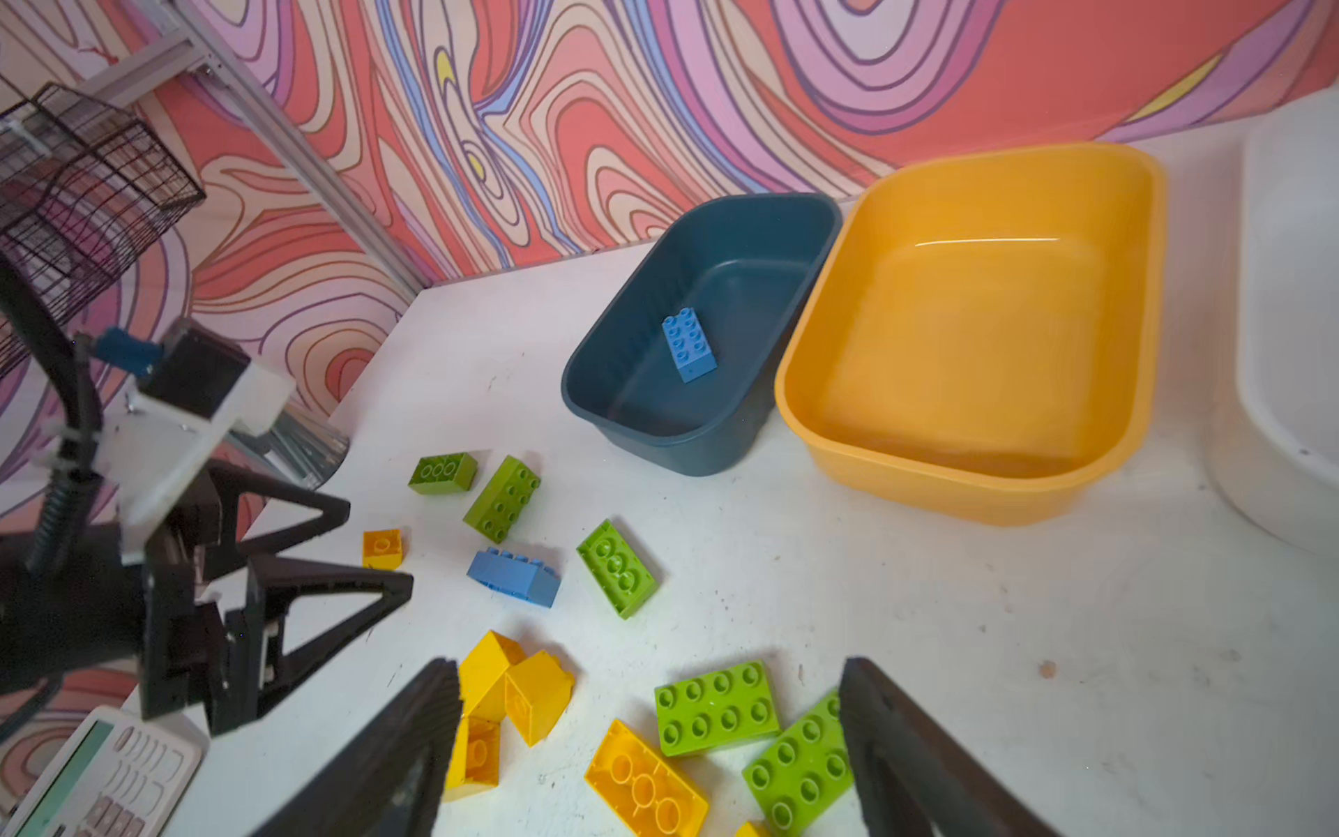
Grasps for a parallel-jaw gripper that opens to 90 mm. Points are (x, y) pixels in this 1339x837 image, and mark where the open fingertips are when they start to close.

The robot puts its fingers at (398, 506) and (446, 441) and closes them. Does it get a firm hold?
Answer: No

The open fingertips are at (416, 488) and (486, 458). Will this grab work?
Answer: Yes

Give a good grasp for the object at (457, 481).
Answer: [[430, 516], [480, 445]]

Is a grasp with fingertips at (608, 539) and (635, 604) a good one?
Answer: No

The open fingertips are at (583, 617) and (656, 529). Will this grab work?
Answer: Yes

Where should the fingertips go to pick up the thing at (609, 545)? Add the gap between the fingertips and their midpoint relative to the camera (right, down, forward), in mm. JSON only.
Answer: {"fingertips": [[592, 598], [649, 542]], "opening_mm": 54, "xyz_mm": [-15, 102, 334]}

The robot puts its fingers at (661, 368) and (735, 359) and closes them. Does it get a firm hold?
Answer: Yes

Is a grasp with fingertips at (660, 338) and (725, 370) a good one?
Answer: No

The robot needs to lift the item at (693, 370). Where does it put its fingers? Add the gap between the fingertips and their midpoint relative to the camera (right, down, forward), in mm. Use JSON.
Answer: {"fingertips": [[666, 363], [718, 337]], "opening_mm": 52, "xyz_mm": [45, -56, 425]}

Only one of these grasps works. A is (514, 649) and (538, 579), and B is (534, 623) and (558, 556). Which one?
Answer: B

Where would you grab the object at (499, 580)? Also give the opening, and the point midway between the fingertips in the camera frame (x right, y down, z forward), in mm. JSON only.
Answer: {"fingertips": [[508, 612], [535, 550]], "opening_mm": 46, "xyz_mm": [-92, 118, 361]}

